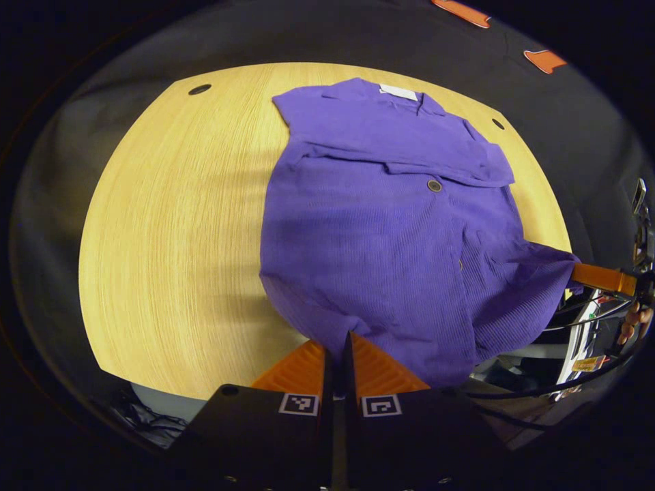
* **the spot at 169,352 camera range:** 19.3 centimeters.
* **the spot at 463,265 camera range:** 25.8 centimeters.
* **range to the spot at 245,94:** 33.0 centimeters.
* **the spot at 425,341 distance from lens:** 21.1 centimeters.
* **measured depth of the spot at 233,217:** 25.5 centimeters.
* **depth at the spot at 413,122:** 36.4 centimeters.
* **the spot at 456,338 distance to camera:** 20.6 centimeters.
